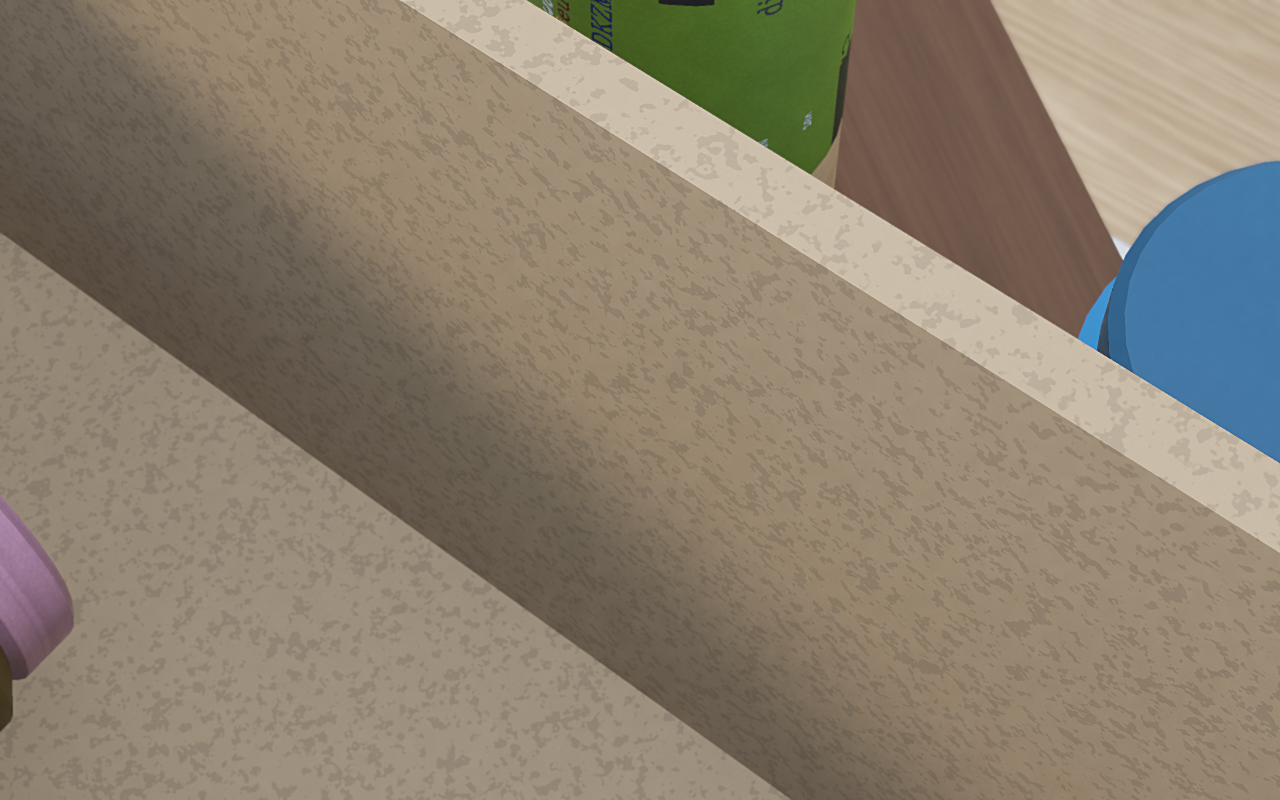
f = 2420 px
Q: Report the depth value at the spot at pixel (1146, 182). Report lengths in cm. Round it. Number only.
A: 160
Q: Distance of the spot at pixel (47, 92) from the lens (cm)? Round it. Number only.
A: 42
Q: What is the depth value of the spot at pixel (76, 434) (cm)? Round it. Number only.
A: 47
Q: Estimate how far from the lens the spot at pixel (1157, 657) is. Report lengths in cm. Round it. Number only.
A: 31
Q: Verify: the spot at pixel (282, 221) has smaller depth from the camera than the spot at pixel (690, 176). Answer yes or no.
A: No.
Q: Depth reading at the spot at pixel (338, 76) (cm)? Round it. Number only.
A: 34
